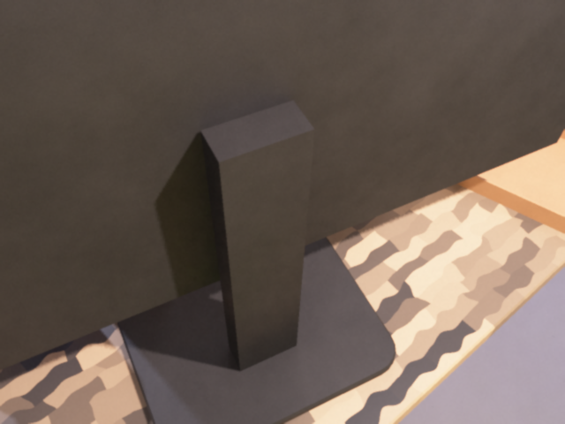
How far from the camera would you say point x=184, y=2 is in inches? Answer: 10.0 inches, roughly.
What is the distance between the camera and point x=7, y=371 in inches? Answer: Maybe 20.6 inches.
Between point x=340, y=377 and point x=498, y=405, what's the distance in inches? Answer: About 40.9 inches, straight-line.
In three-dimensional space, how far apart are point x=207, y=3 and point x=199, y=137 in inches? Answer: It's about 3.1 inches.
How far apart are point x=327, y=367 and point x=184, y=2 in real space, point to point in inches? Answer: Looks like 14.0 inches.
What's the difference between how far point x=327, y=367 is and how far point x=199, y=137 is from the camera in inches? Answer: I'd say 7.9 inches.
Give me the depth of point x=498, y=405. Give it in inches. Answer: I'd estimate 54.8 inches.
